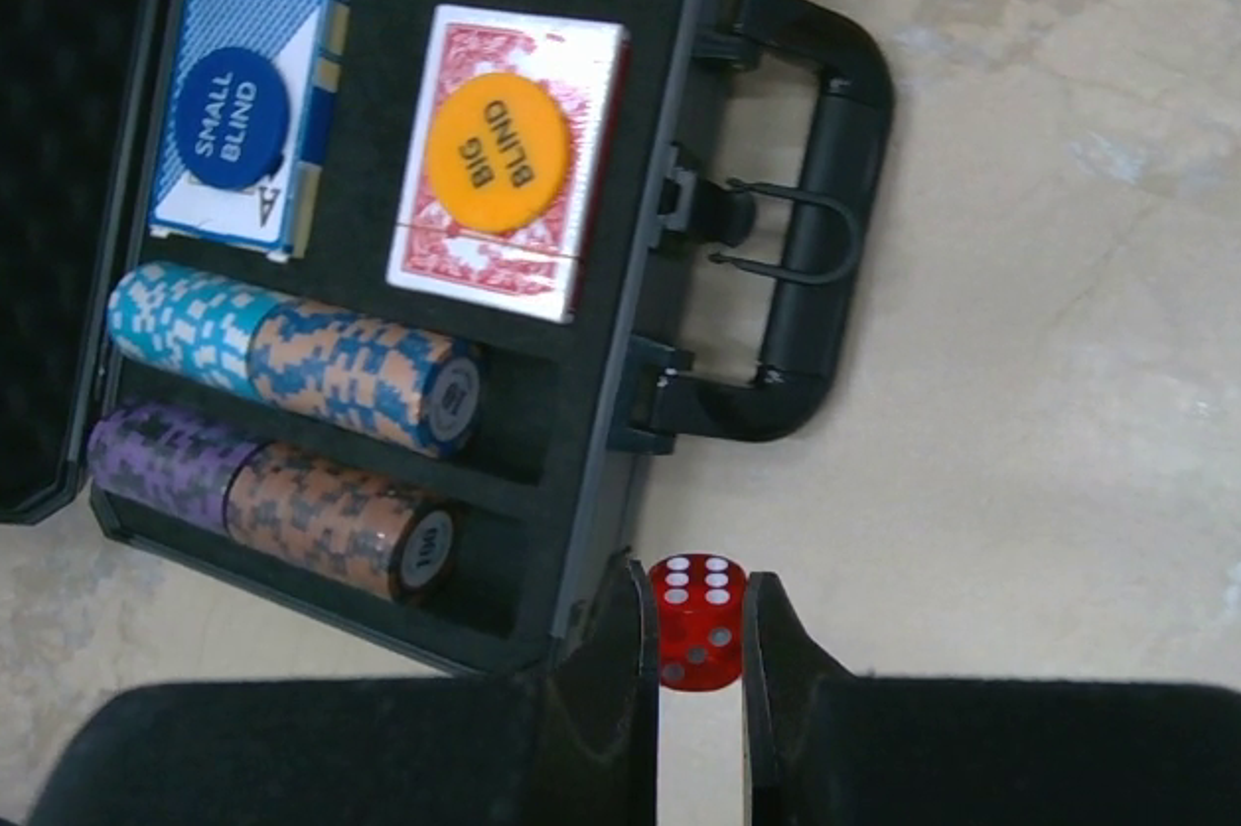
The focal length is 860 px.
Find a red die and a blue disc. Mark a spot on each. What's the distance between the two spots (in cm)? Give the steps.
Red die: pixel (695, 578), depth ~ 14.1 cm
Blue disc: pixel (231, 103), depth ~ 28.9 cm
Gap across the image ~ 20.5 cm
Depth gap = 28.9 - 14.1 = 14.8 cm
Straight-line distance = sqrt(gap across the image**2 + depth gap**2) = sqrt(20.5**2 + 14.8**2) = 25.3 cm
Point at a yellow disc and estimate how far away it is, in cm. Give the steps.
Location: (498, 142)
Edges: (499, 73), (499, 231)
Size in the image = 231 - 73 = 158 px
Physical size ~ 4.8 cm
Depth = focal length * physical size / size in the image = 860 * 4.8 / 158 = 26.1 cm
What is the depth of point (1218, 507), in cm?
25.8
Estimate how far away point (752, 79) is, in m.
0.300
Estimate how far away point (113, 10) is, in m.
0.321
